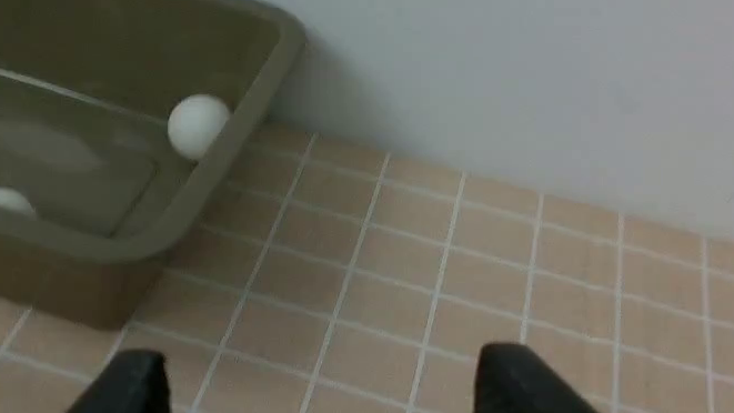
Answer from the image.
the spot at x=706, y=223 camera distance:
24.7 inches
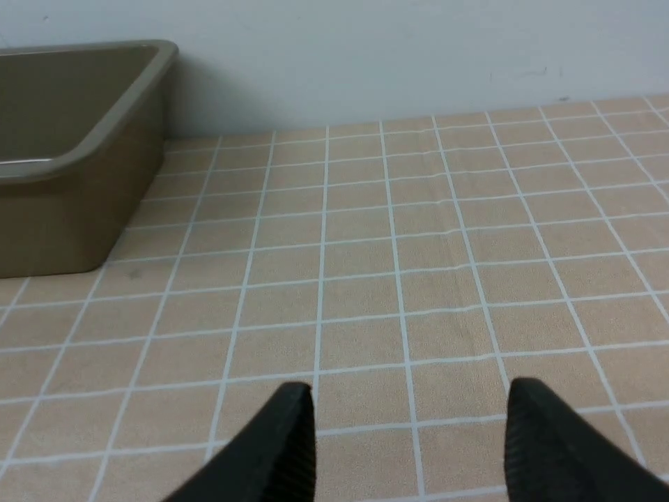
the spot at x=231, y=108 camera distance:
23.0 inches
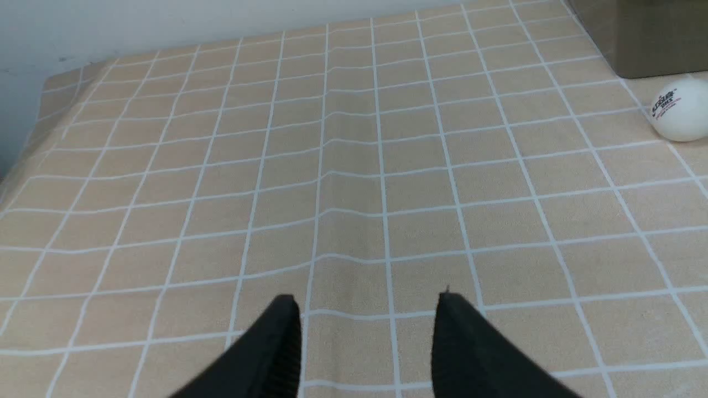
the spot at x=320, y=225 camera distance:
13.1 inches
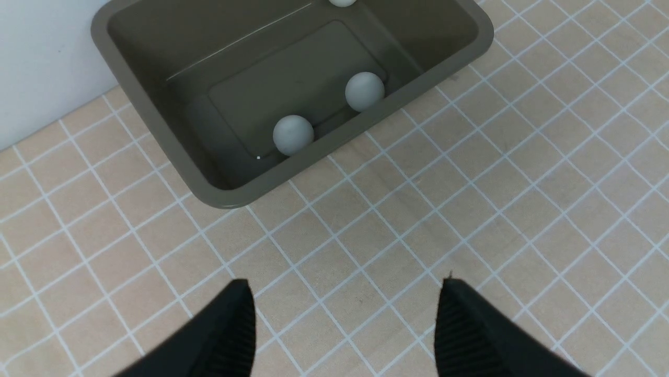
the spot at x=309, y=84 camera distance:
20.0 inches
